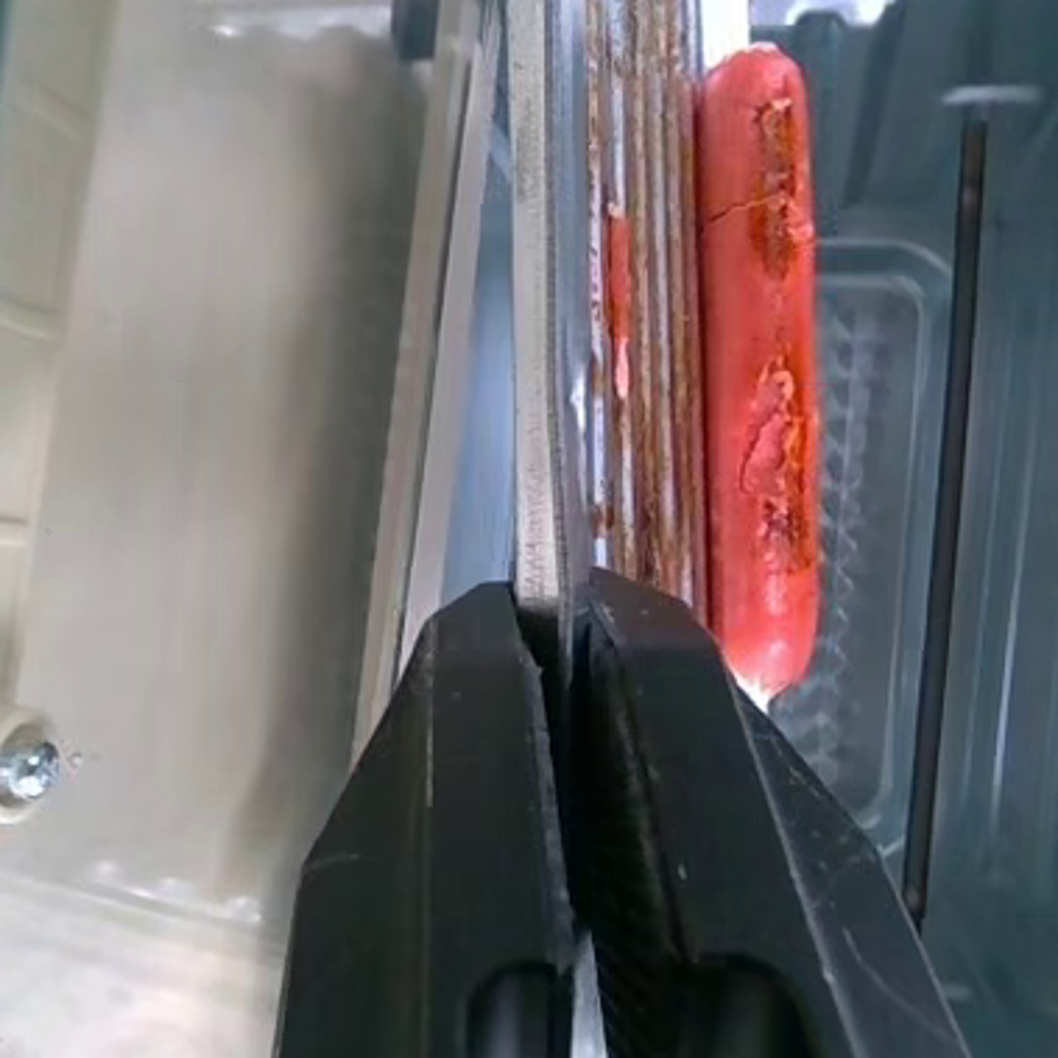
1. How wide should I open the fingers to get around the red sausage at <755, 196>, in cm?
About 1.4 centimetres, judging by the image.
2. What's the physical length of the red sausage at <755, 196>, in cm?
Best guess, 8.6 centimetres.
